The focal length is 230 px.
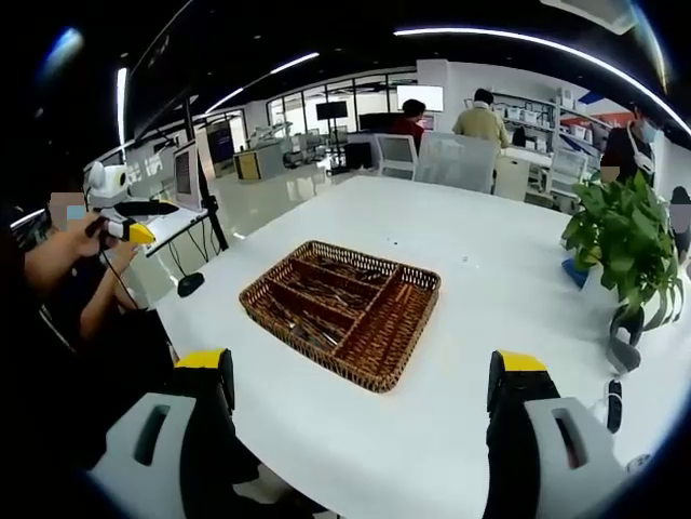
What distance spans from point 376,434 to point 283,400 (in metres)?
0.153

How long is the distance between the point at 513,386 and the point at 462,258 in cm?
53.4

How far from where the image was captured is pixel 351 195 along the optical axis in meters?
1.007

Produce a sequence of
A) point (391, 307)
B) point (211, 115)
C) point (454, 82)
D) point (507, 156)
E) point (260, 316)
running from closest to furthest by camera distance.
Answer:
point (260, 316), point (391, 307), point (507, 156), point (454, 82), point (211, 115)

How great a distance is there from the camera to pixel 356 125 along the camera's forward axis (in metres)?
5.358

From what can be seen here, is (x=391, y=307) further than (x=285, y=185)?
No

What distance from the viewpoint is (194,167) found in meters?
0.571

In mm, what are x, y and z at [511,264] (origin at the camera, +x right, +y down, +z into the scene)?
(408, 31, 506)

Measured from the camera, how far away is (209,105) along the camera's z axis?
4.548m

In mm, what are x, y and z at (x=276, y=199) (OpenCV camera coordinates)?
(-1336, -885, 3550)

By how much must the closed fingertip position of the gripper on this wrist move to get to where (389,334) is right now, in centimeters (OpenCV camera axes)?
(4.5, 9.1, 25.9)

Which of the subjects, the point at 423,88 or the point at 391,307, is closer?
the point at 391,307

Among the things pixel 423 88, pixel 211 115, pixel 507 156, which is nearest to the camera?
pixel 507 156

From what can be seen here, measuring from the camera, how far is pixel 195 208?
0.632 metres

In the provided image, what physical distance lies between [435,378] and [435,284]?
18.9cm

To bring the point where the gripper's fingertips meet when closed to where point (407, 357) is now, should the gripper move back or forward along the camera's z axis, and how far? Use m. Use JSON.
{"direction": "forward", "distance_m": 0.188}

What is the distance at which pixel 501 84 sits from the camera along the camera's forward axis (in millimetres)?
2964

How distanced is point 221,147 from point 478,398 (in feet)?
23.875

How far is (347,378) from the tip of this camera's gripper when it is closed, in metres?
0.241

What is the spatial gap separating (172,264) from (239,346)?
281.7 cm

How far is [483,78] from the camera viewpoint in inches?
123.90

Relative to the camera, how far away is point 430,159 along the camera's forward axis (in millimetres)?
1153

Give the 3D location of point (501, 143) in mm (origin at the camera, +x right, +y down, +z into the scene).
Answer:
(1394, -1060, 1697)

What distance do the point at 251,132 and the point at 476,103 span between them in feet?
20.459

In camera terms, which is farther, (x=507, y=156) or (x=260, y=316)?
(x=507, y=156)

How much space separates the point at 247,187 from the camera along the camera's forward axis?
451.9 cm

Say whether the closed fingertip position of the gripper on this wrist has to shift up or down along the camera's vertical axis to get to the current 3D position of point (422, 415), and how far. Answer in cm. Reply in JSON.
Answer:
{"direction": "down", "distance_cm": 18.0}
